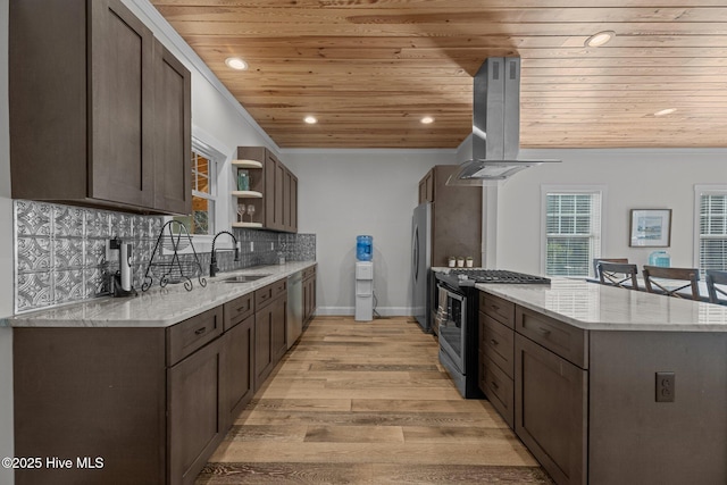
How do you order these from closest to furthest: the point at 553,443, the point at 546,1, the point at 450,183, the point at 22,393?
the point at 22,393
the point at 553,443
the point at 546,1
the point at 450,183

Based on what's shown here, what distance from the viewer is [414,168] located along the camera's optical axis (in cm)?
557

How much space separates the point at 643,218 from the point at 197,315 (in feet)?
20.3

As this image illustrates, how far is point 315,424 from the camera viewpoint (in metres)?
2.28

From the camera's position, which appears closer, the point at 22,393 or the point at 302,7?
the point at 22,393

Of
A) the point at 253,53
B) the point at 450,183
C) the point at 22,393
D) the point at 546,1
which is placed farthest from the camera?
the point at 450,183

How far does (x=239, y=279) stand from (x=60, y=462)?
1.71 meters

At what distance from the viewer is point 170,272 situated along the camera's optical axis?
246 cm

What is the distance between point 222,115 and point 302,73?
924mm

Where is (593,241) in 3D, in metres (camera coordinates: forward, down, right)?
(5.37, -0.02, 3.51)

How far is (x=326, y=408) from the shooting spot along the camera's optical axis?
249 cm

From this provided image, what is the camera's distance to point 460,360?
2740 mm

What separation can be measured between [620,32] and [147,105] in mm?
2964

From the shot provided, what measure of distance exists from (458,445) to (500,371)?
535mm

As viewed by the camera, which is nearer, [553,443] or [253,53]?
[553,443]

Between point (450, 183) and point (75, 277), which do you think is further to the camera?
point (450, 183)

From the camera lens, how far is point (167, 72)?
1958 millimetres

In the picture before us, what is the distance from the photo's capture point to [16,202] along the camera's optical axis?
1.45 m

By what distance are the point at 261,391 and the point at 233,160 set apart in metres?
2.23

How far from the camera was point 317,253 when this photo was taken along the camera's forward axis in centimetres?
563

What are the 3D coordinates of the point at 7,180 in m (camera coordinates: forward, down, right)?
(1.43, -0.25, -1.44)

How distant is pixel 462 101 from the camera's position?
3.60m

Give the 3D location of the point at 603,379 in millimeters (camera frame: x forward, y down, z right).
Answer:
(1437, 561, 981)
